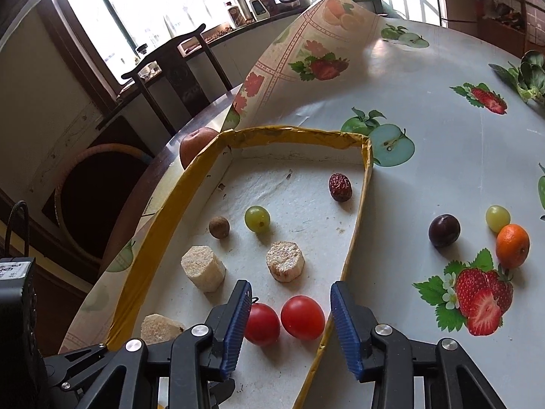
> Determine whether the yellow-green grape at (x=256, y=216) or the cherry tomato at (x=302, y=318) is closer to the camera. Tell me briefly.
The cherry tomato, I think.
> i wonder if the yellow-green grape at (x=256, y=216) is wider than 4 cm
No
